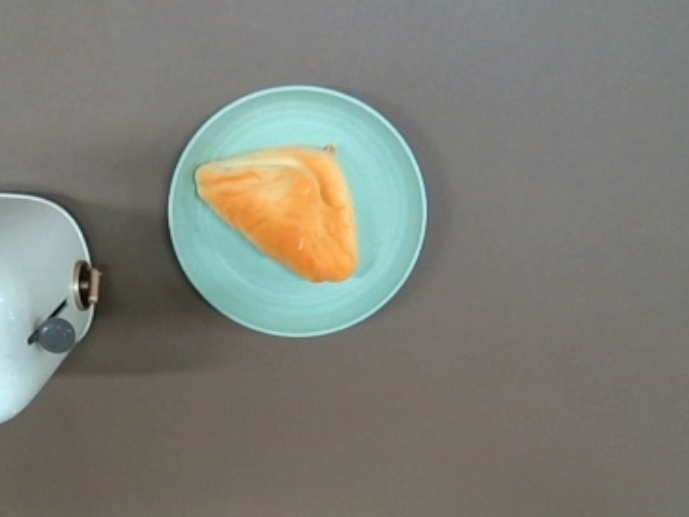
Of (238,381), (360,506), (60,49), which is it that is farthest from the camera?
(360,506)

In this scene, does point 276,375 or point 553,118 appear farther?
point 276,375

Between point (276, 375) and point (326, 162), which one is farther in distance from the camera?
point (276, 375)

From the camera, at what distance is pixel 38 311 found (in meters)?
0.463

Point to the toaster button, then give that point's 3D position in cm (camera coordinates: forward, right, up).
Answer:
(55, 336), at (44.8, -18.6, -5.0)

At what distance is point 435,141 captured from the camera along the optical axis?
57.0cm

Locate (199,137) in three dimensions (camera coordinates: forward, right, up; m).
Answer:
(0.543, -0.111, 0.091)

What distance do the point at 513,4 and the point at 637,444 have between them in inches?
15.62

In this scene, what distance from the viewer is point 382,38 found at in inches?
21.43

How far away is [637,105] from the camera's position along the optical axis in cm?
57.0

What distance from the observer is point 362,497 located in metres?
0.665

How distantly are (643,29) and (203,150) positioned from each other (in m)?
0.339

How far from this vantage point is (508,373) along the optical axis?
0.633m

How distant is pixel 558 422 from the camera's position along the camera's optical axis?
0.650 m

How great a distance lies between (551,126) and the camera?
22.50 inches

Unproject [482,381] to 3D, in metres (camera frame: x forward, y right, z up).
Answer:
(0.634, 0.118, -0.107)

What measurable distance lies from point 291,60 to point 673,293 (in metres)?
0.366

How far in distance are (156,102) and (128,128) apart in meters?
0.031
